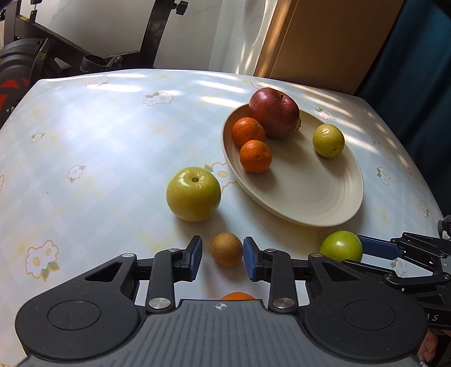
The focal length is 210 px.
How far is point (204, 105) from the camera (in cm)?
29.3
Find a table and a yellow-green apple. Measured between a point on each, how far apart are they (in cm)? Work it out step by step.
Table: pixel (98, 141), depth ≈ 22.1 cm
Yellow-green apple: pixel (193, 193), depth ≈ 16.4 cm
Difference in the image plane ≈ 14.4 cm
Depth difference = 22.1 - 16.4 = 5.7 cm
Distance = √(difference in the image plane² + depth difference²) = √(14.4² + 5.7²) = 15.5 cm
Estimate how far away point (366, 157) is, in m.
0.32
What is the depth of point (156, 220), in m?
0.19
